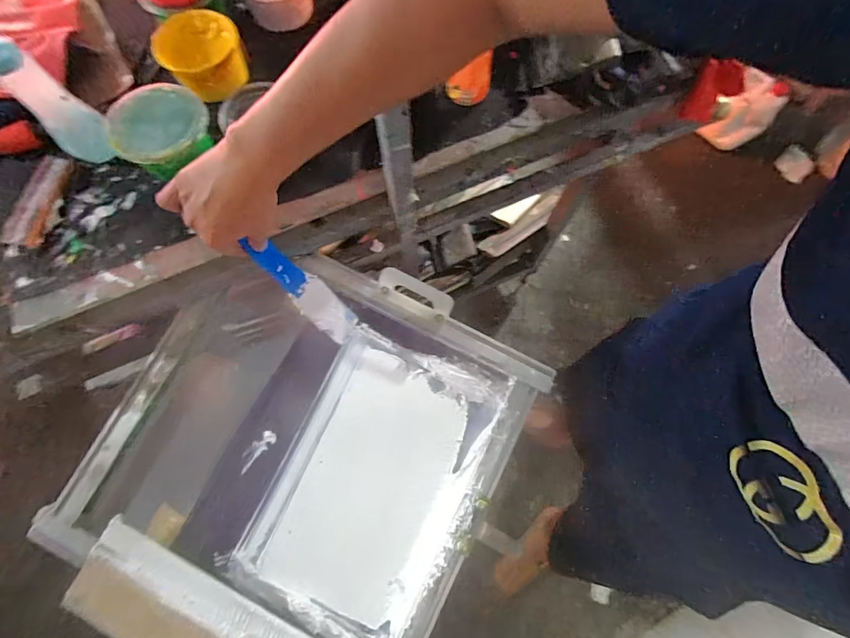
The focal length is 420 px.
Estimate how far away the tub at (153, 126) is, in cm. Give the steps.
Edges: (120, 158), (198, 97)
Actual span: about 13.5 cm
Span in pixels = sqrt((198 - 120)^2 + (158 - 97)^2) = 99 px
Distance from the camera = focal length * actual span / span in pixels = 420 * 13.5 / 99 = 57.3 cm
